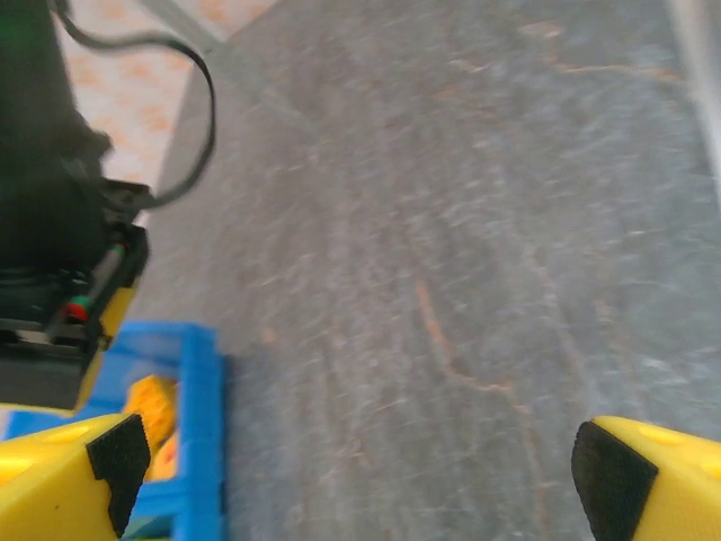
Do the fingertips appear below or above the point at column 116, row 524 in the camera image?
above

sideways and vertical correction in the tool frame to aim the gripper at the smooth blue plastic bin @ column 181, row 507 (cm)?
left: 14 and down: 24

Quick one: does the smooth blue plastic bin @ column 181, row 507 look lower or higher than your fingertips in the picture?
lower

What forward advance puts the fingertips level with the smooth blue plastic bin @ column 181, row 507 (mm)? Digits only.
153

